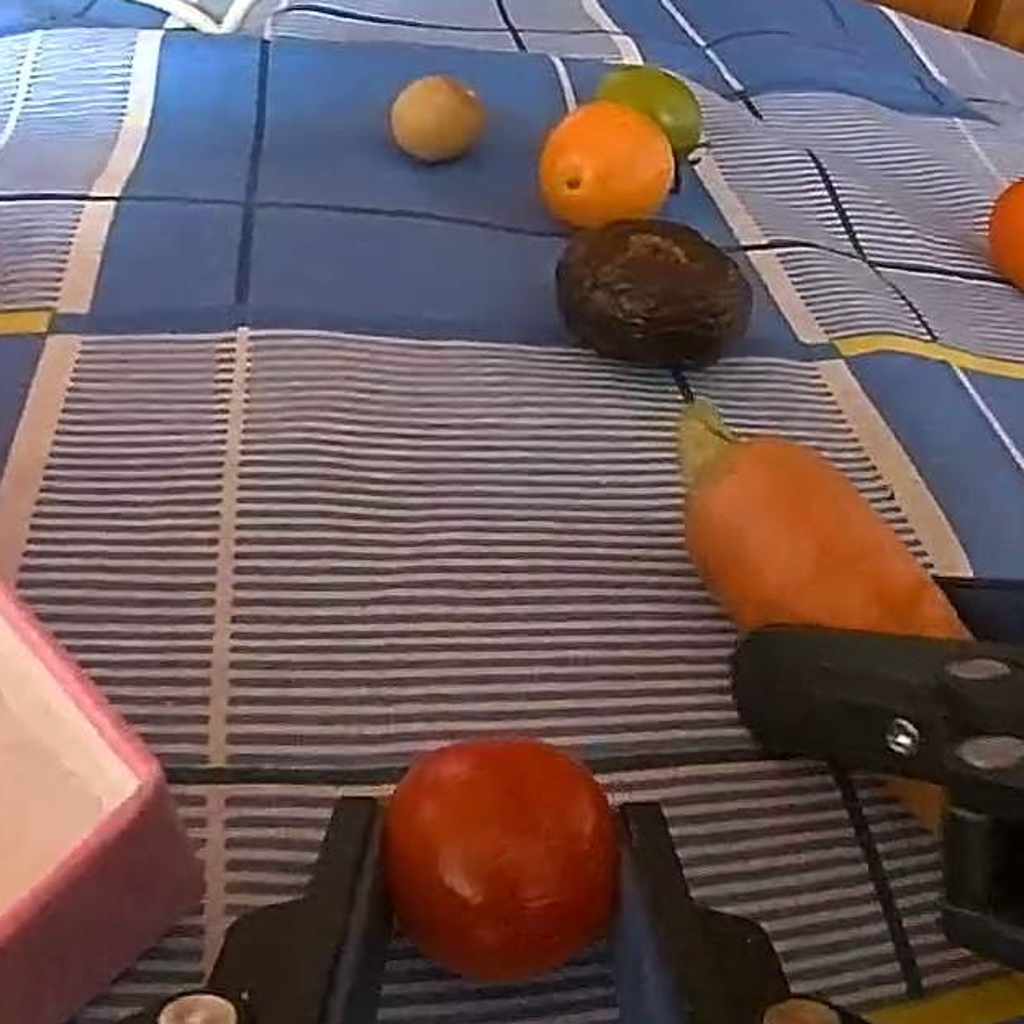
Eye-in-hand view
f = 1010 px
In the image, the red tomato near (497, 831) is, relative to the green fruit near (651, 92), on the left.
Sliding the dark avocado over to the green fruit near (651, 92) would move it in the image in this vertical direction: up.
The vertical direction in the picture that takes the red tomato near (497, 831) to the green fruit near (651, 92) is up.
Pushing the green fruit near (651, 92) to the red tomato near (497, 831) moves it, in depth from the camera, closer
Pushing the red tomato near (497, 831) to the dark avocado moves it, in depth from the camera, farther
